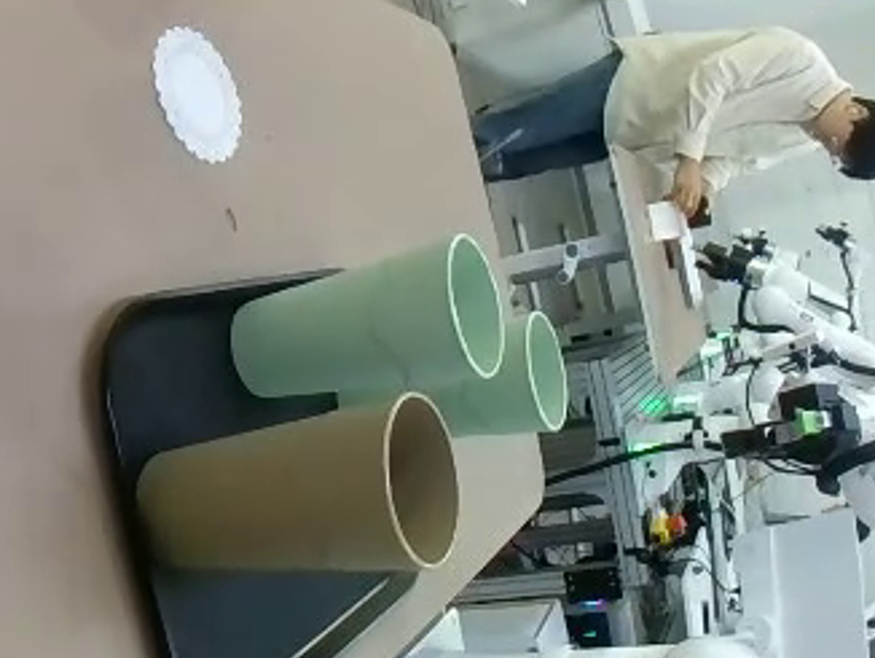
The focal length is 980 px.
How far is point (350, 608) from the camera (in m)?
0.704
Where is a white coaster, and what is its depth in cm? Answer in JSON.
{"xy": [197, 92], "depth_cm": 63.8}
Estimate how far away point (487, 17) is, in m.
3.974
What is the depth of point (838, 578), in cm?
226.8
